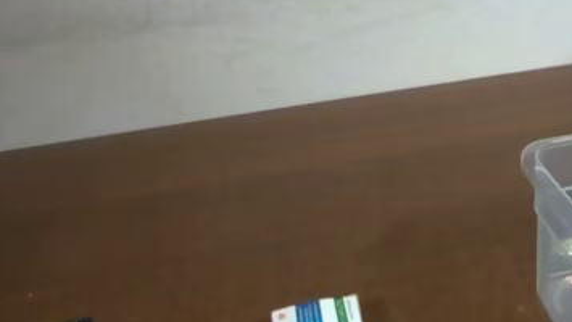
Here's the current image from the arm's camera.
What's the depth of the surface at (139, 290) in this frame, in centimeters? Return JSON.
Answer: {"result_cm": 38.9}
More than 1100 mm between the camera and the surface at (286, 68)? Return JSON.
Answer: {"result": false}
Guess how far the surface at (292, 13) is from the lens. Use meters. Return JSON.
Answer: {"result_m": 0.569}
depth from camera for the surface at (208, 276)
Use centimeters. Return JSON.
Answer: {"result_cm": 38.7}
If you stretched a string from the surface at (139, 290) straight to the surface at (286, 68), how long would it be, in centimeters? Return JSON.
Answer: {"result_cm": 30.7}
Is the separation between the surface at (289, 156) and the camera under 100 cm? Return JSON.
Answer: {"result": true}
